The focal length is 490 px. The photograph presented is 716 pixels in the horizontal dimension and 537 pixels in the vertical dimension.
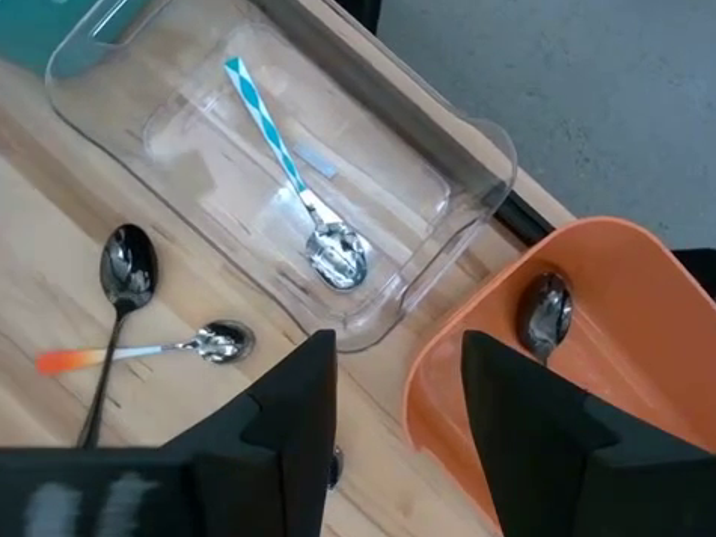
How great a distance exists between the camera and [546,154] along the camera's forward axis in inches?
48.98

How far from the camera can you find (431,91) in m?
0.380

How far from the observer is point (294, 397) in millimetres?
73

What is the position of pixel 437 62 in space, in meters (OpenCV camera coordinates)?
(0.204, -0.525, 1.243)

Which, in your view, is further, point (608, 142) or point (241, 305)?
point (608, 142)

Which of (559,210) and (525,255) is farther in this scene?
(559,210)

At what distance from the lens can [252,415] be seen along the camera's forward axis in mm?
67

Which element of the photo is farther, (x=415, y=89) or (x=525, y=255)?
(x=415, y=89)

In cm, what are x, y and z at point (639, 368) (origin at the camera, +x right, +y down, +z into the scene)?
(22.2, 7.9, 38.3)

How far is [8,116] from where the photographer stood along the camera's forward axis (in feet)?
1.230

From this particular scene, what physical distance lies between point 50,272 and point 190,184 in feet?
0.415

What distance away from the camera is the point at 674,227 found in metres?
1.246

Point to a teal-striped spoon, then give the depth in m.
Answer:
(290, 169), 0.378 m

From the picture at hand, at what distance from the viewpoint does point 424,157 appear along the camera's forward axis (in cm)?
38.9

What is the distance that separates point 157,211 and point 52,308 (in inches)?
4.29

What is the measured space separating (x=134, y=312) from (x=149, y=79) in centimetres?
18.4

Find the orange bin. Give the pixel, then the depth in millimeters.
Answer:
(620, 374), 391 millimeters

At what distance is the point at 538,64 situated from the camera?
1251 mm

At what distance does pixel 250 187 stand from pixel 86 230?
0.131 meters
